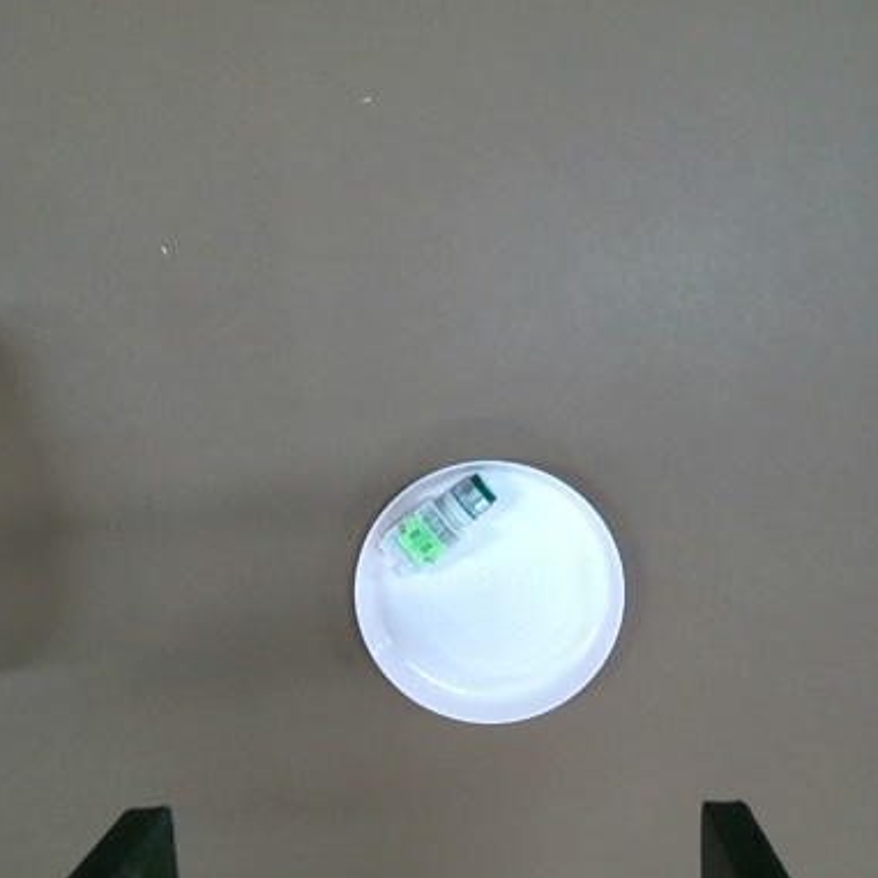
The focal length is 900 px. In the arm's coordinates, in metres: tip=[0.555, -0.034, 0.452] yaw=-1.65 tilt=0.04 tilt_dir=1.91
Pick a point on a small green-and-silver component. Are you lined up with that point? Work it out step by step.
Small green-and-silver component: pixel (441, 524)
Going straight down, the gripper lands at: (500, 496)
Error right in the image ≈ -0.039 m
Error up in the image ≈ -0.015 m
Image right, in the arm's axes = (cos(yaw), sin(yaw)) = (cos(-1.65), sin(-1.65)) = (-0.079, -0.997)
Image up, in the arm's axes = (-sin(yaw), cos(yaw)) = (0.997, -0.079)
Move = error right × image right + error up × image up = -0.039 × (-0.079, -0.997) + (-0.015) × (0.997, -0.079) = (-0.012, 0.040) m
New position = tip + move = (0.555, -0.034) + (-0.012, 0.040) = (0.543, 0.006) m
Length of the move = √((-0.012)² + 0.040²) = 0.042 m
Lined up (within 0.02 m)? 0.042 ≥ 0.02, so no
